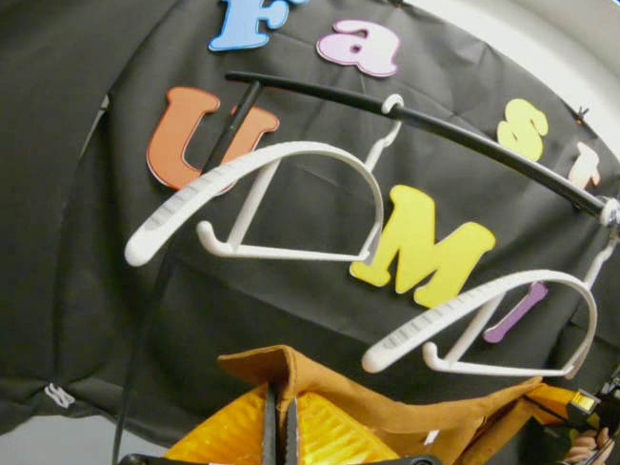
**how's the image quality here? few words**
Slightly soft, but readable

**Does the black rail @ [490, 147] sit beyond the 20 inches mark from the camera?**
No

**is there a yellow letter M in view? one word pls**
Yes

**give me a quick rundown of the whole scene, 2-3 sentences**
Two white plastic hangers hang from a black rail in front of a dark fabric backdrop decorated with colorful letters. At the bottom, the gripper's orange-yellow fingers are next to a piece of brown cloth. The view is tilted, and part of a person's hand shows at the lower right edge.

